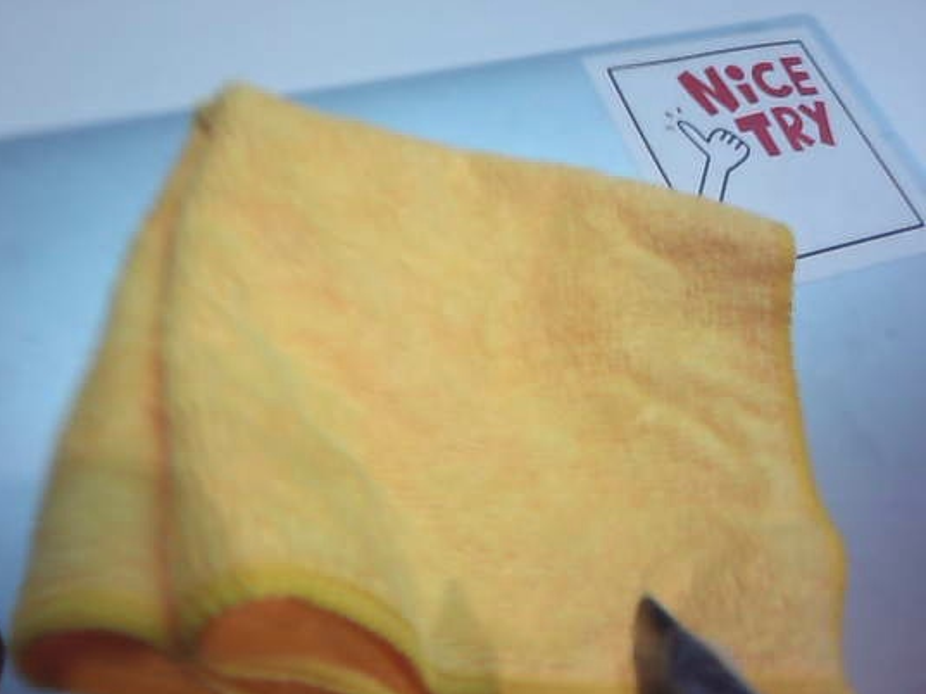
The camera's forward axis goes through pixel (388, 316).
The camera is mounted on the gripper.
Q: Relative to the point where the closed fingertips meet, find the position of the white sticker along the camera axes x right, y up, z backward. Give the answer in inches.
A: (4.8, 3.9, -5.9)
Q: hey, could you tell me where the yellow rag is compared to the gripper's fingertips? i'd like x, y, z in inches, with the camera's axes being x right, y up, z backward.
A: (0.7, 0.7, -3.6)
